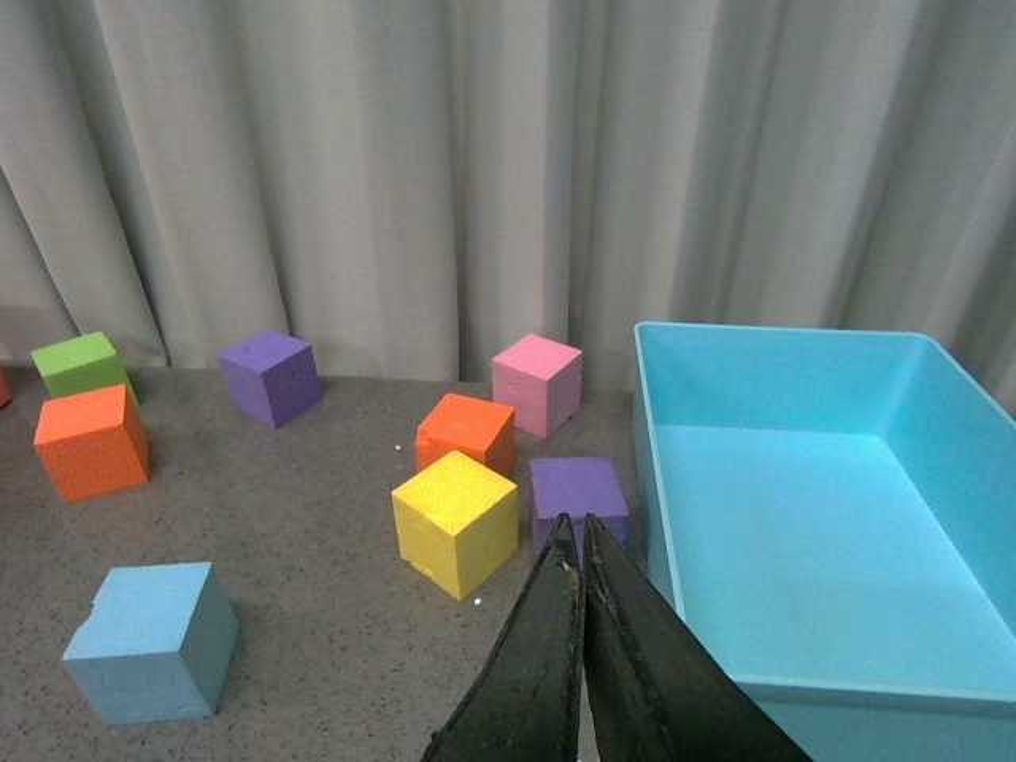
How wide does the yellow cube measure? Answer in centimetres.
I'd say 8.9 centimeters.
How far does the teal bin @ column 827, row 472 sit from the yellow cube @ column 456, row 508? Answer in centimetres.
Around 32.1 centimeters.
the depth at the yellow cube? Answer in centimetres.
About 39.7 centimeters from the camera.
